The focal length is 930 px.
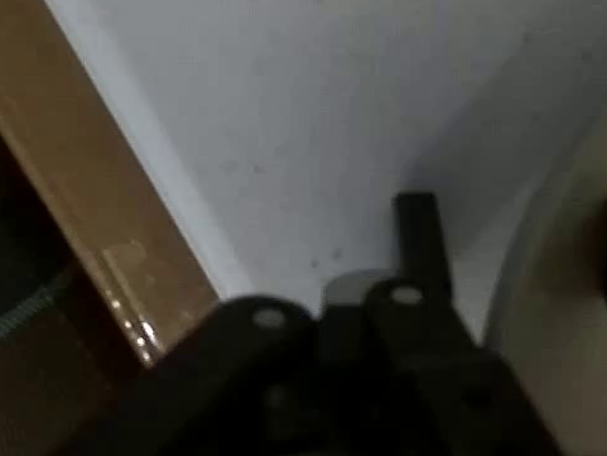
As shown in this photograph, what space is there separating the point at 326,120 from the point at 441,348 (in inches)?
2.51

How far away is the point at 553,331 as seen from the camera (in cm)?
15.9

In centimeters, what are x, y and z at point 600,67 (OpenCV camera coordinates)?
(5.7, -3.1, 17.2)

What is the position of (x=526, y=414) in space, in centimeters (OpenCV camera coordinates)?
(2.3, 1.9, 9.5)

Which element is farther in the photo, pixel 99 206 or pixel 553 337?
pixel 99 206

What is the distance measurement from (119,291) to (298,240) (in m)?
0.054

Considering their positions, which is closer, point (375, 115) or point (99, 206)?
point (375, 115)

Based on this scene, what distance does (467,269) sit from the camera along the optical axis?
0.591ft

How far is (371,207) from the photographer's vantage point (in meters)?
0.174

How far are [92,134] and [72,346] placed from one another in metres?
0.073

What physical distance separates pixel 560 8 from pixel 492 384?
3.67 inches

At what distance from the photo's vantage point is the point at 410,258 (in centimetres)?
14.2

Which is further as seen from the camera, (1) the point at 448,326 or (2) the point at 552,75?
(2) the point at 552,75

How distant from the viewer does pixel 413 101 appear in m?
0.169

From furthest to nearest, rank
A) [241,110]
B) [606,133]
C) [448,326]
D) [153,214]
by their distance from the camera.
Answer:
1. [153,214]
2. [241,110]
3. [606,133]
4. [448,326]

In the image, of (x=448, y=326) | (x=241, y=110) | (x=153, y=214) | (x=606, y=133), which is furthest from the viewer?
(x=153, y=214)

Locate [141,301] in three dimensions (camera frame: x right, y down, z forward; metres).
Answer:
(-0.035, 0.016, 0.205)

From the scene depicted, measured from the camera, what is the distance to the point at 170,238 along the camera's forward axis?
18.6 centimetres

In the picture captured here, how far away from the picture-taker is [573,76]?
0.563 feet

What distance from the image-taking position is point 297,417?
120 millimetres

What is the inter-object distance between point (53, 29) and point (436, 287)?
90mm

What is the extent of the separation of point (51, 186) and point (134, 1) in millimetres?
58

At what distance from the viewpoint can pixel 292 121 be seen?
0.548 feet
